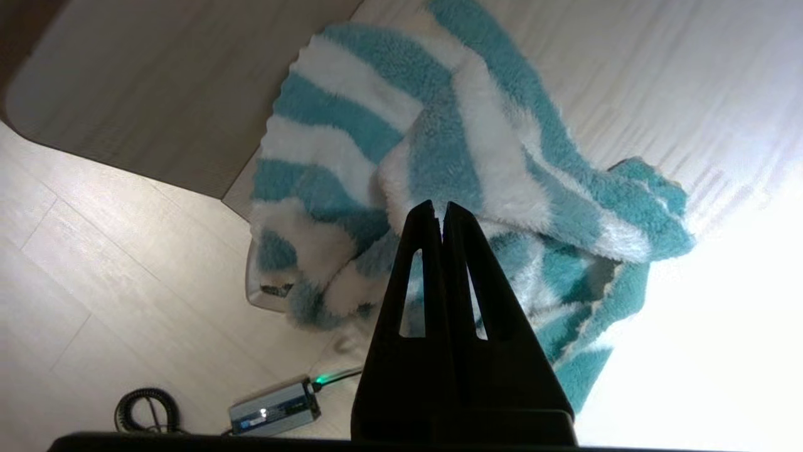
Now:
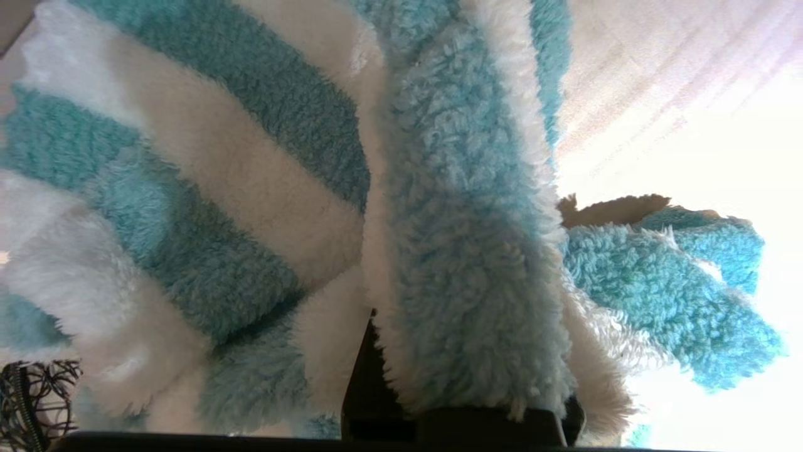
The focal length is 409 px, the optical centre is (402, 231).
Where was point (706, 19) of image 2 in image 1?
[612, 57]
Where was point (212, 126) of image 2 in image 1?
[349, 155]
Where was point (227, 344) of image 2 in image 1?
[364, 247]
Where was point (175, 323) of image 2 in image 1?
[338, 238]
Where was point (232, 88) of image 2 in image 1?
[357, 137]
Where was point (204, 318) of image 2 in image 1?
[352, 235]
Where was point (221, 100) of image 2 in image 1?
[352, 143]
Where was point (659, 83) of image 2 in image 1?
[593, 95]
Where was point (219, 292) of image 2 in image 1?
[358, 223]
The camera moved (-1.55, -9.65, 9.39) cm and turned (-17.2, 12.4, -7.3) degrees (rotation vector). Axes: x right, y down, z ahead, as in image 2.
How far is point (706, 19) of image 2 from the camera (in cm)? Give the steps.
Same point in image 1: (612, 57)
Lens distortion: small
With the camera's turn undone = (612, 57) rotated by (17.2, -12.4, 7.3) degrees = (565, -60)
Parallax in x = 565 - 706 = -141 px
Pixels from centre = 565 - 402 = 163 px
Depth = (focal length * move right - pixels from centre * move ahead) / parallax = (409 * (-1.55) - 163 * 9.39) / (-141) = (-633.95 - 1530.57) / (-141) = -2164.52 / (-141) = 15.4 cm
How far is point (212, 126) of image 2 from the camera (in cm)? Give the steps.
Same point in image 1: (349, 155)
Lens distortion: small
With the camera's turn undone = (349, 155) rotated by (17.2, -12.4, 7.3) degrees = (263, -7)
Parallax in y = -7 - 126 = -133 px
Pixels from centre = -7 - 231 = -238 px
Depth = (focal length * move down - pixels from centre * move ahead) / parallax = (409 * (-9.65) - (-238) * 9.39) / (-133) = (-3946.85 - (-2234.82)) / (-133) = -1712.03 / (-133) = 12.9 cm
